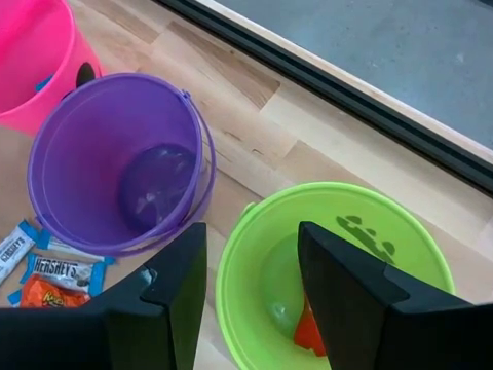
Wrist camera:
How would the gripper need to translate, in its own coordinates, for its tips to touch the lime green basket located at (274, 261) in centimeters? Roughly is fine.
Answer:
Right 3 cm; down 13 cm; forward 18 cm
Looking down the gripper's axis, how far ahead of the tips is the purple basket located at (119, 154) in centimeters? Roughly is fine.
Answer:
25 cm
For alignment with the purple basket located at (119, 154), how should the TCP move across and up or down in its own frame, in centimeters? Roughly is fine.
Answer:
Left 13 cm; down 4 cm
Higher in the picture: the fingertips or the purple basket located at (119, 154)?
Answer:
The purple basket located at (119, 154)
